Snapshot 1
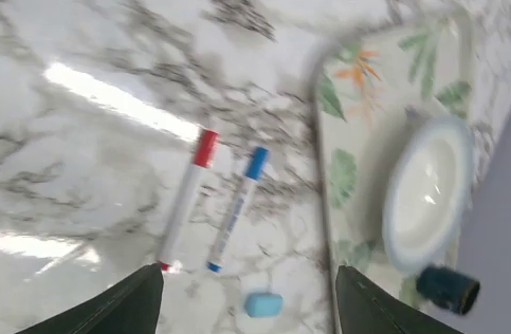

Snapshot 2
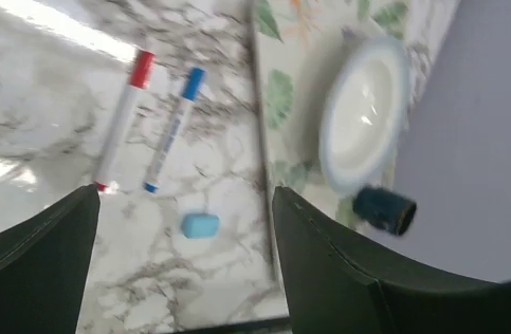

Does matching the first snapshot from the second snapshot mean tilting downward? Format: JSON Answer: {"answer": "no"}
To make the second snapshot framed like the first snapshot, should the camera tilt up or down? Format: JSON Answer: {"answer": "up"}
